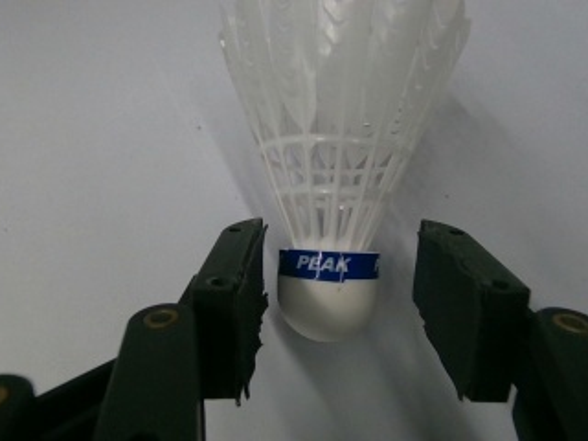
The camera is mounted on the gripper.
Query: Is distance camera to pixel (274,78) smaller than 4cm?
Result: no
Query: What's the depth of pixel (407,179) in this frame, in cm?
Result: 12.3cm
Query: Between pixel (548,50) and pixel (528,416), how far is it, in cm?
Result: 12.3cm
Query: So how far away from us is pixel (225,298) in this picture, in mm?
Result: 66mm
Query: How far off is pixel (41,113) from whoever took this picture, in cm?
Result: 15.1cm
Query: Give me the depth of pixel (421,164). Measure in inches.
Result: 4.9in
